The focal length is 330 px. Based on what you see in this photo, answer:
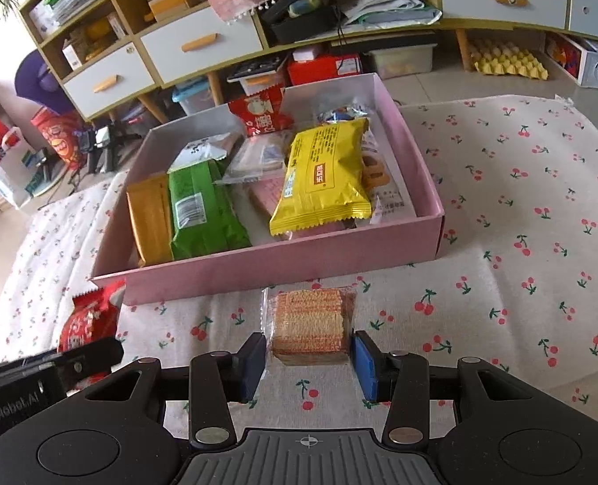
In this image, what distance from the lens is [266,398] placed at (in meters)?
0.18

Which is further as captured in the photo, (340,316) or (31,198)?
(31,198)

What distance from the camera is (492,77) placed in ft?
2.86

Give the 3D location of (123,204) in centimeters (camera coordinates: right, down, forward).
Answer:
(-15.9, -3.6, 26.9)

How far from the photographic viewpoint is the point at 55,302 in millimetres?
285

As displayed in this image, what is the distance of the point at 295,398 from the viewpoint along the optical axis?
0.587 feet

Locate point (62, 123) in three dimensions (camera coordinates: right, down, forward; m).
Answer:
(-1.026, -0.530, 1.098)

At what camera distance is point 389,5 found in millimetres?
759

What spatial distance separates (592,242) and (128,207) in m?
0.39

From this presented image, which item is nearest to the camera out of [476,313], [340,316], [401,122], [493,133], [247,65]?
[340,316]

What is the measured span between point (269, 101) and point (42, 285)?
0.34 m

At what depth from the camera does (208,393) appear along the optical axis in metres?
0.07

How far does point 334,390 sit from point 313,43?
39.82 inches

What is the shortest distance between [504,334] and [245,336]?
166 mm

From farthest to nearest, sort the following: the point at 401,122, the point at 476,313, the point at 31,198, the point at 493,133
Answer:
the point at 31,198, the point at 493,133, the point at 401,122, the point at 476,313

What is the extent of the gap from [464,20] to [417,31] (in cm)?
15.7

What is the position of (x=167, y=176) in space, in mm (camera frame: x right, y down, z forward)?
(-119, -61, 279)

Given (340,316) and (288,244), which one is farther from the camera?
(288,244)

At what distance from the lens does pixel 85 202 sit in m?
0.38

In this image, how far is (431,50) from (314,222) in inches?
39.69

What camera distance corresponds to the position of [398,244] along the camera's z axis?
0.20 meters

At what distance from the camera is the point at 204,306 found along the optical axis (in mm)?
230
